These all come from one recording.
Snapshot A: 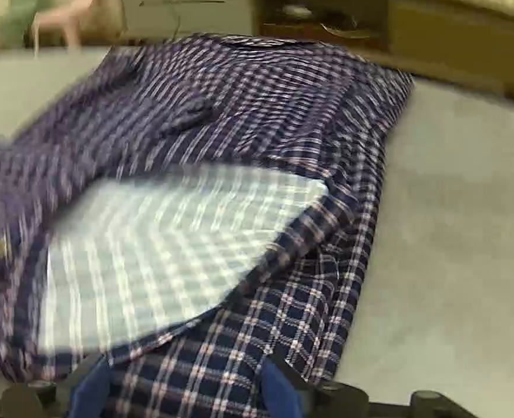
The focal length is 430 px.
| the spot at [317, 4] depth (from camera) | 166 centimeters |
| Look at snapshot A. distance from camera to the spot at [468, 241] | 24 centimeters |
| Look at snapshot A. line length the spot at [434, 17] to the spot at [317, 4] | 53 centimeters |
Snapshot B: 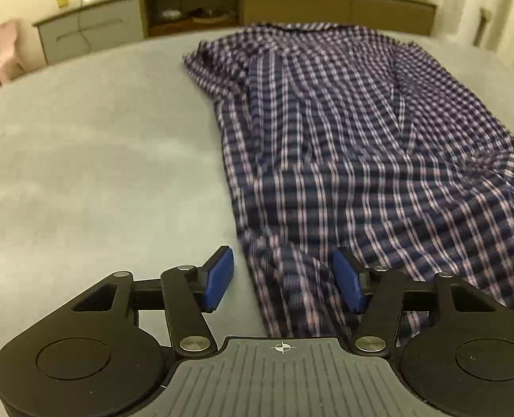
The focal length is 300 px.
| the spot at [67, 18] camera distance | 109 centimeters |
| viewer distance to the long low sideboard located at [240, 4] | 125 centimeters |
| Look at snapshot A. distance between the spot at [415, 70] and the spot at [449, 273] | 142 centimeters |
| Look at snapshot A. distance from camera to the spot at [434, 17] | 131 centimeters |
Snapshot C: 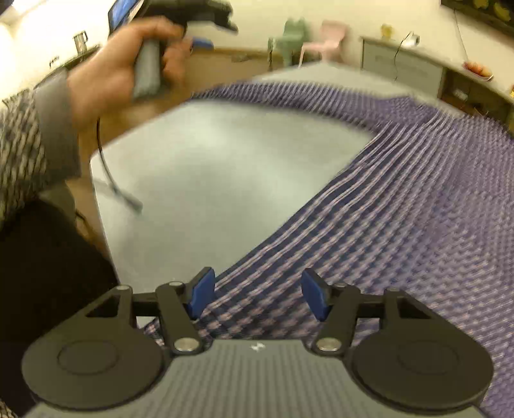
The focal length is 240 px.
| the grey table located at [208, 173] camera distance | 27 centimeters |
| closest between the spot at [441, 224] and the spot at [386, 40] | the spot at [441, 224] |
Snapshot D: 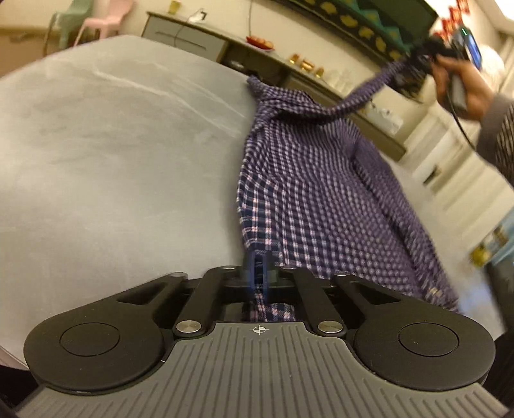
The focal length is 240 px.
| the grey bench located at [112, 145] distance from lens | 21 centimeters |
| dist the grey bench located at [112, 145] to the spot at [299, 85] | 159 centimeters |
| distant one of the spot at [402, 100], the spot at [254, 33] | the spot at [402, 100] |
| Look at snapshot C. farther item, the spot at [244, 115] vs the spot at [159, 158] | the spot at [244, 115] |
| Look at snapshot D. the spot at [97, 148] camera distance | 19 centimeters |
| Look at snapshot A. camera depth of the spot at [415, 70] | 145 centimeters |
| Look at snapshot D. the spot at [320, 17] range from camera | 137 centimeters |
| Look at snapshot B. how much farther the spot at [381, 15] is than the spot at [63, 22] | 25 centimeters |
